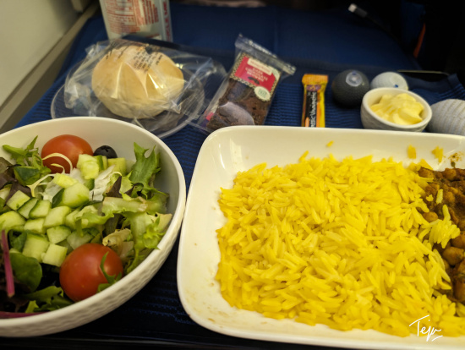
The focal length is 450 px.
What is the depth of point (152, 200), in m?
0.28
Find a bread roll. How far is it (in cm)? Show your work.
Location: (137, 82)
Edge pixels: (92, 77), (183, 87)
Apparent size = √((183 - 92)² + (87 - 77)²) = 92 px
Physical size ≈ 7.5 cm
Distance from the camera = focal length × physical size / apparent size = 450 × 7.5 / 92 = 36.7 cm
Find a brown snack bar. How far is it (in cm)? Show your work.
Location: (246, 88)
Edge pixels: (211, 131), (270, 53)
Apparent size = √((270 - 211)² + (131 - 53)²) = 98 px
Physical size ≈ 8.6 cm
Distance from the camera = focal length × physical size / apparent size = 450 × 8.6 / 98 = 39.5 cm
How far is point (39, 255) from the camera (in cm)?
25.7
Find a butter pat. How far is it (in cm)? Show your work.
Location: (398, 109)
Edge pixels: (371, 106), (420, 112)
Apparent size = √((420 - 371)² + (112 - 106)²) = 49 px
Physical size ≈ 4.1 cm
Distance from the camera = focal length × physical size / apparent size = 450 × 4.1 / 49 = 37.7 cm
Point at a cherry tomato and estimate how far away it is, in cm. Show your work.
Location: (88, 270)
Edge pixels: (62, 289), (113, 251)
Apparent size = √((113 - 62)² + (289 - 251)²) = 64 px
Physical size ≈ 3.5 cm
Distance from the camera = focal length × physical size / apparent size = 450 × 3.5 / 64 = 24.6 cm
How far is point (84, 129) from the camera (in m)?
0.32
